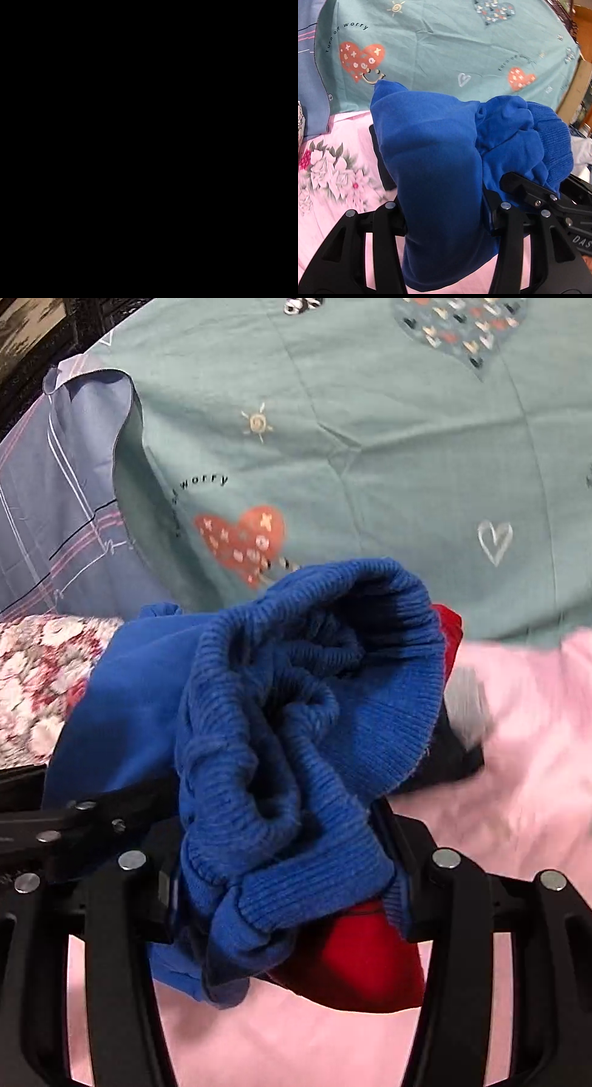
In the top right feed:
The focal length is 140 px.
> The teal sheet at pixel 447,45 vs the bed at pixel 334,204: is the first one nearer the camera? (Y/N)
N
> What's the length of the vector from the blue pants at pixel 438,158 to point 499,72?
Best guess: 49.8 cm.
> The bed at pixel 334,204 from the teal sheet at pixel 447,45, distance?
My estimate is 50.7 cm.
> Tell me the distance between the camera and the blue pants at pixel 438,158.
That's 7.9 cm.
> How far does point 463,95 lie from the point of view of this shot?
I'd say 46.6 cm.
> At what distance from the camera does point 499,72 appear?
I'd estimate 43.4 cm.
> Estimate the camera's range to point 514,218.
Point 514,218 sits about 6.2 cm away.
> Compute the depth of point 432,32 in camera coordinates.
28.5 cm or so.
